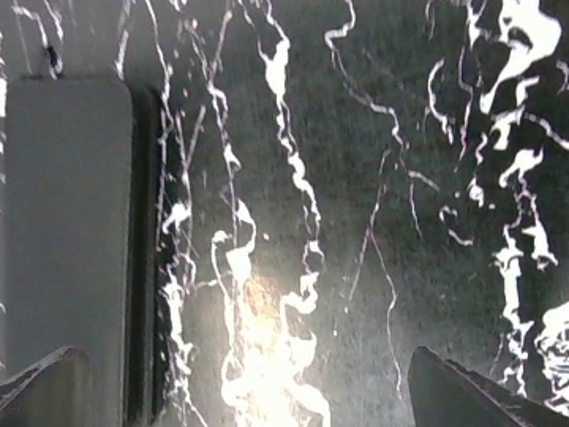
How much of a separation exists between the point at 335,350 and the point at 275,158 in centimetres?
11.2

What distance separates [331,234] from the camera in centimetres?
34.1

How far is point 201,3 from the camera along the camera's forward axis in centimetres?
36.3

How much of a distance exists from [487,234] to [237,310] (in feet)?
0.471

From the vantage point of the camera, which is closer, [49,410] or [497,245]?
[49,410]

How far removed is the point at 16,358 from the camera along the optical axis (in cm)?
38.1

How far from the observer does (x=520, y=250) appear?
312 mm

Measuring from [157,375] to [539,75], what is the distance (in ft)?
0.884

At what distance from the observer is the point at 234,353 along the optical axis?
14.17 inches

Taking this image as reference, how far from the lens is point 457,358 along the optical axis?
0.322m

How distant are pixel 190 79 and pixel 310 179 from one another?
0.093 metres

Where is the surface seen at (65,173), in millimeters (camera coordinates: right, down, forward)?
(-127, -23, 356)

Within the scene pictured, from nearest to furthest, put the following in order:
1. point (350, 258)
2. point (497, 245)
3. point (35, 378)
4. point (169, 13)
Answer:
point (35, 378)
point (497, 245)
point (350, 258)
point (169, 13)

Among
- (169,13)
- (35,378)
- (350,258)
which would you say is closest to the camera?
(35,378)

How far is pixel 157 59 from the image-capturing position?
1.221 feet

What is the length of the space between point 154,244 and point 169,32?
0.408 ft

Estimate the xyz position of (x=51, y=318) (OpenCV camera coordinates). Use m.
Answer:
(-0.143, 0.064, 0.367)

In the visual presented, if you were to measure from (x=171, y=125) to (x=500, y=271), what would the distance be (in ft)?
0.658

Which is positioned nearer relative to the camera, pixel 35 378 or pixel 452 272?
pixel 35 378

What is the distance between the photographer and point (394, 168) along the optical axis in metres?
0.331

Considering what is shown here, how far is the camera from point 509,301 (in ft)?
1.029

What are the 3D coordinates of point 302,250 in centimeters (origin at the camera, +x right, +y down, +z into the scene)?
(1.0, 2.1, 34.7)

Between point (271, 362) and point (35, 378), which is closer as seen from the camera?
point (35, 378)
